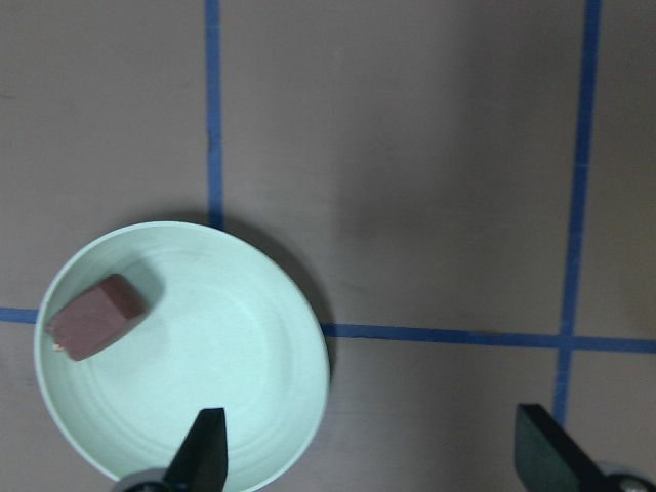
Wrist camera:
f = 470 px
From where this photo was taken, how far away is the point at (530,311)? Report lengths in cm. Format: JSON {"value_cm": 32.6}
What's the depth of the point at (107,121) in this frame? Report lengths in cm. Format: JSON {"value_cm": 32.3}
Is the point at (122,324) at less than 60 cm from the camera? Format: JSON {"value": true}
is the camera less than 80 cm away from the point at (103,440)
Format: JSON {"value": true}
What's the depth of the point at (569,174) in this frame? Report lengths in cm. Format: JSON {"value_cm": 31.1}
